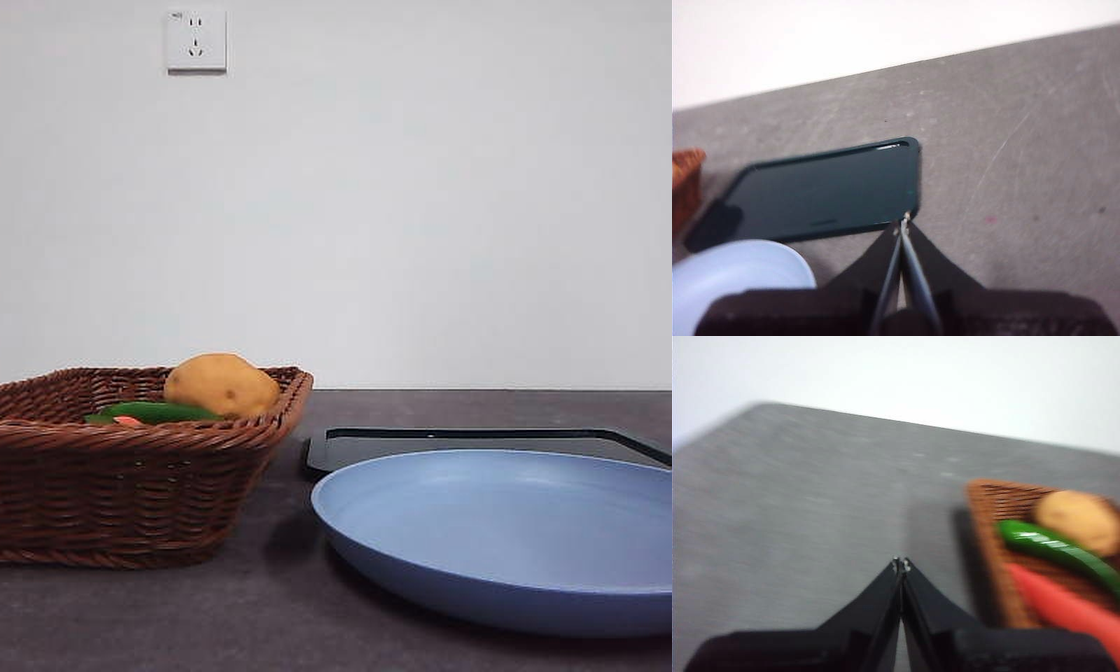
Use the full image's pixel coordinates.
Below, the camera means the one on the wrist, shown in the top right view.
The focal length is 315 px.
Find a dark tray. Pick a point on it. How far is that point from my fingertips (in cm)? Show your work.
Where the fingertips would meet: at (903, 242), depth ≈ 12.3 cm
Dark tray: at (826, 190), depth ≈ 37.2 cm
Forward = object depth − fingertip depth = 37.2 − 12.3 = 24.9 cm
Right of the fingertips ≈ -8.9 cm
Down from the fingertips ≈ -0.3 cm
Total distance = √(forward² + right² + down²) = √(24.9² + (-8.9)² + (-0.3)²) = 26.4 cm
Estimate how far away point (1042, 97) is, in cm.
45.0
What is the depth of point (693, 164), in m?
0.38
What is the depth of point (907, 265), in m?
0.11
